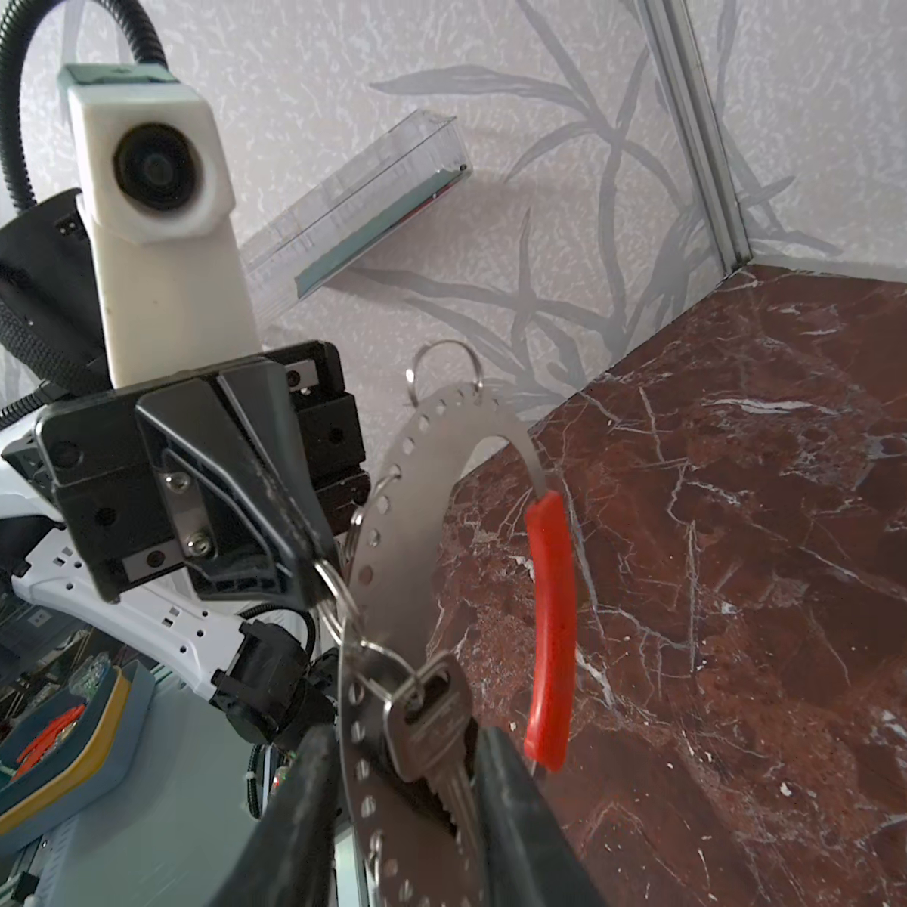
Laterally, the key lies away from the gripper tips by 0.7 cm right.
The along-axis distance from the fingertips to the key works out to 0.9 cm.
